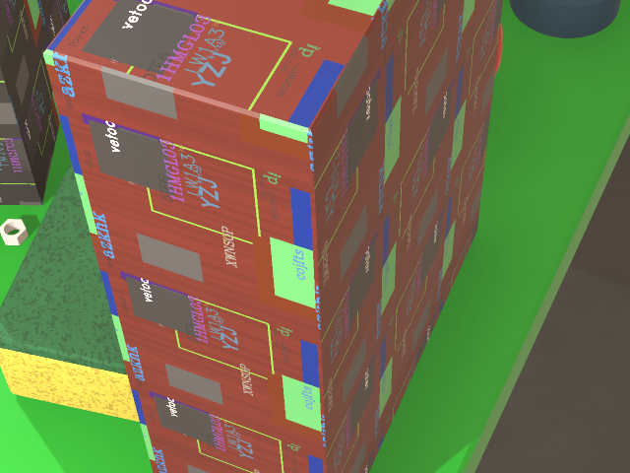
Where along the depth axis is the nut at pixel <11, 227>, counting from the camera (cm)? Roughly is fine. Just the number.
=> 54
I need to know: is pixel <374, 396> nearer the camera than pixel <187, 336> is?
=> nope
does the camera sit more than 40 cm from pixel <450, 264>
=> yep
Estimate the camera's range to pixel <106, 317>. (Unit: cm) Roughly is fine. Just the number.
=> 47
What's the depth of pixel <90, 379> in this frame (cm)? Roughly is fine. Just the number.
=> 47
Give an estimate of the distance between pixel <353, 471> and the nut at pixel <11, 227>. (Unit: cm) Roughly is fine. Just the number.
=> 19
